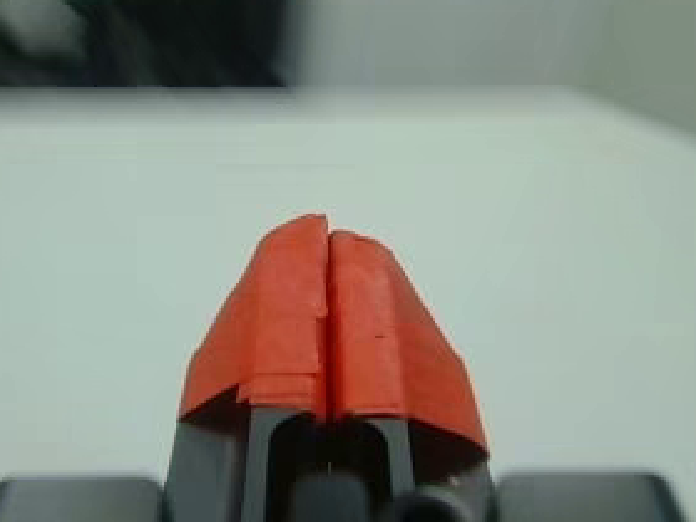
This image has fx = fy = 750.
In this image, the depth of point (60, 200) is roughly forty-one centimetres.
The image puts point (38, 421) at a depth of twenty-five centimetres.
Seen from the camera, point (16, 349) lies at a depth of twenty-eight centimetres.
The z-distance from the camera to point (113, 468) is twenty-four centimetres.
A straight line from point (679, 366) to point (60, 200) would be thirty-four centimetres long.
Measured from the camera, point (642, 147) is eighty-one centimetres away.
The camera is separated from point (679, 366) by thirty-eight centimetres.
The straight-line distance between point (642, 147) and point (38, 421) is seventy-two centimetres.
